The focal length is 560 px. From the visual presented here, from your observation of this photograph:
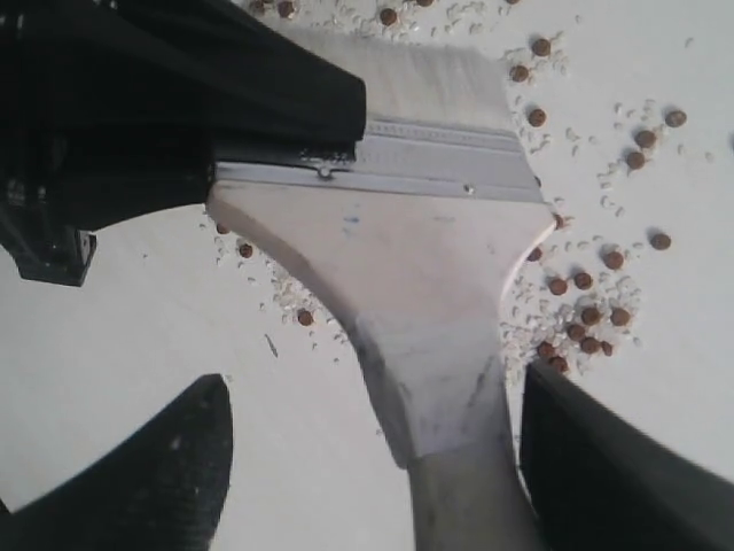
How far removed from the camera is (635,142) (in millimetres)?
250

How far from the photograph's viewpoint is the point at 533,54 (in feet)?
0.849

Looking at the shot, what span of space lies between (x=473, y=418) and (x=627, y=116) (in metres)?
0.195

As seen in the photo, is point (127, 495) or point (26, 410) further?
point (26, 410)

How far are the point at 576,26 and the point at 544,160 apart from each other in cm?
5.9

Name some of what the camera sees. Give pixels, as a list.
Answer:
- handle [459, 380]
- pale bristles [424, 75]

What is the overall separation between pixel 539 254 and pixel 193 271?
0.186 metres

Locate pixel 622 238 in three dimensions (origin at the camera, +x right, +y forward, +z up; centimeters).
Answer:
(11.5, 25.4, 0.7)

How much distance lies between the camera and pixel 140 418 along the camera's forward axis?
335mm

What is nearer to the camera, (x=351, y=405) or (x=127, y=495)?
(x=127, y=495)

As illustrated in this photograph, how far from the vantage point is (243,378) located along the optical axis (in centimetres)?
31.4

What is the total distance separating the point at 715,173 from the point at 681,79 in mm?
42

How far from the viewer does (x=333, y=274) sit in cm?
11.6

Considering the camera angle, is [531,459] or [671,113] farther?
[671,113]

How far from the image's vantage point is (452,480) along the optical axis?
0.325ft

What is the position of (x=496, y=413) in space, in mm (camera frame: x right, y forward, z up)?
(25, 107, -30)

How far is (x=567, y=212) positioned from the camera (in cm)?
26.0

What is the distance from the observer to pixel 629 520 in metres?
0.069
